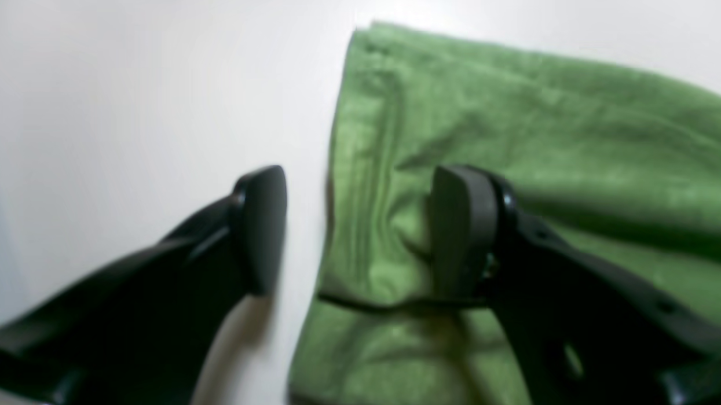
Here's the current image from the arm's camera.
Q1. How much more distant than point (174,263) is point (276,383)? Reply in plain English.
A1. I'd say 5.6 centimetres.

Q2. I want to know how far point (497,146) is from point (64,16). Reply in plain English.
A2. Roughly 20.7 centimetres in a straight line.

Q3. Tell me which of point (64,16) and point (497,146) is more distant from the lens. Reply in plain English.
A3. Probably point (64,16).

